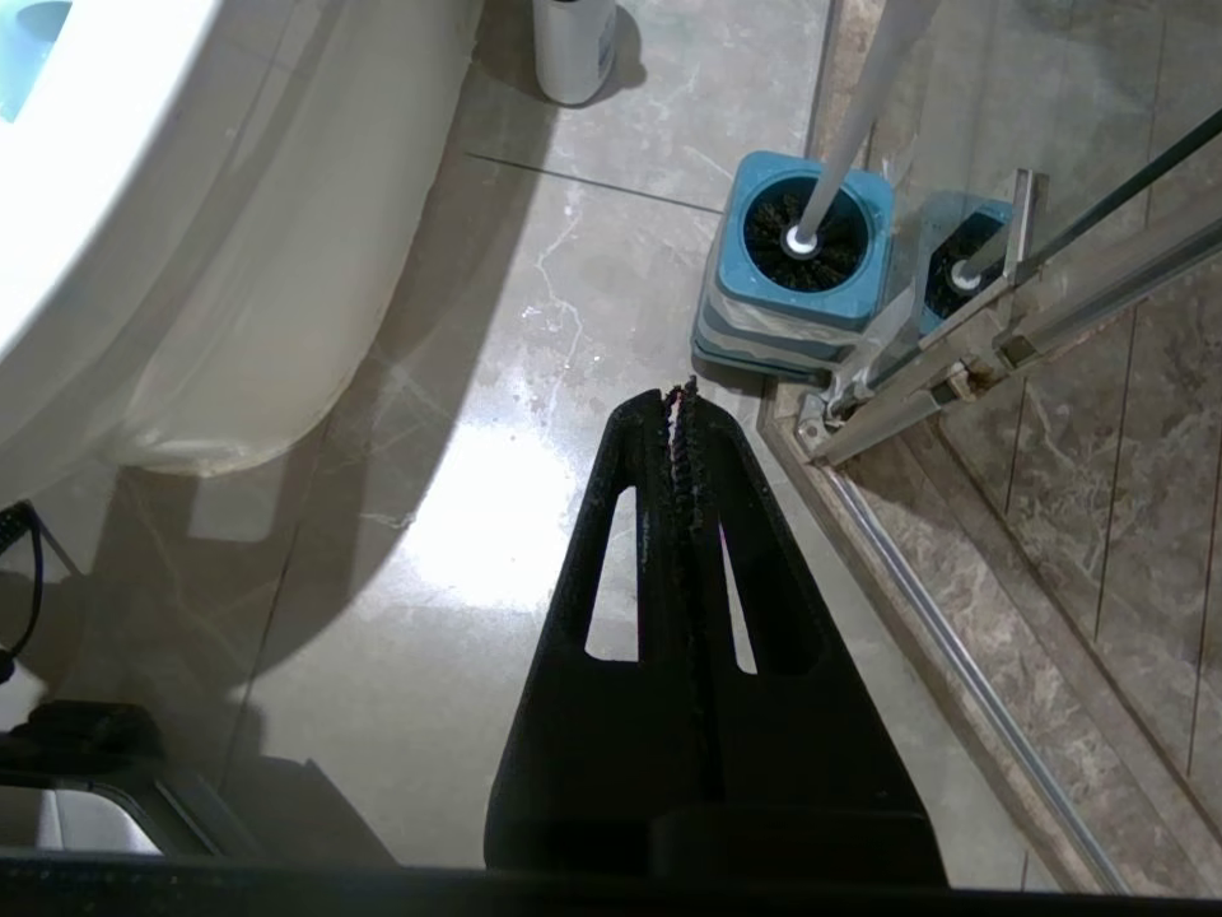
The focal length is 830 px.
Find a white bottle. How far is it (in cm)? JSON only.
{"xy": [575, 80], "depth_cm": 67.2}
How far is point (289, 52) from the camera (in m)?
0.332
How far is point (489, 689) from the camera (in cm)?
63.1
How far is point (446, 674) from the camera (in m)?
0.631
